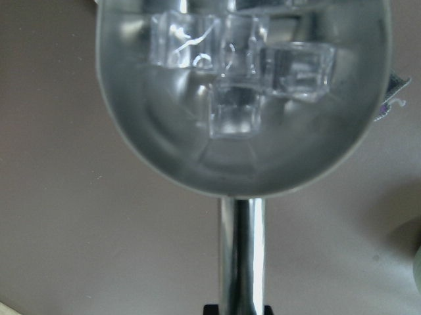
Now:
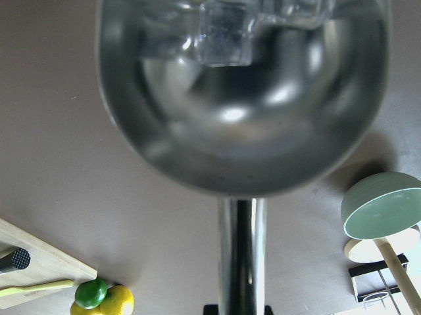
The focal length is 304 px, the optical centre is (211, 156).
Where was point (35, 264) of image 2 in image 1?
out of view
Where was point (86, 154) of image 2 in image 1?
[114, 237]
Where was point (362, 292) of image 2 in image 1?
out of view
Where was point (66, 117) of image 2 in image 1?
[93, 198]
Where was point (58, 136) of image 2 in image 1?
[86, 219]
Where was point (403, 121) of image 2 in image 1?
out of view
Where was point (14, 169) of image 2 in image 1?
[45, 261]
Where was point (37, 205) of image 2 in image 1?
[68, 301]
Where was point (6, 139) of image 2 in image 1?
[37, 228]
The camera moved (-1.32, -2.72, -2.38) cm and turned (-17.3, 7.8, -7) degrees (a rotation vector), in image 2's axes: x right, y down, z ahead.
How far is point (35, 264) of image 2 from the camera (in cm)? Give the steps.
Match in image 1: out of view, so can't triangulate
Estimated depth ≈ 51.0 cm
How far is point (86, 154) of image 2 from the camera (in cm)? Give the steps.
Match in image 1: (114, 237)
Lens distortion: small
With the camera's turn undone = (114, 237) rotated by (17.3, -7.8, 7) degrees = (65, 130)
Disparity in y = 130 - 154 = -24 px
Pixels from centre = 130 - 156 = -26 px
Depth = (focal length · move down - pixels from centre · move ahead) / disparity = (304 · (-2.72) - (-26) · (-2.38)) / (-24) = (-826.88 - 61.88) / (-24) = -888.76 / (-24) = 37.0 cm
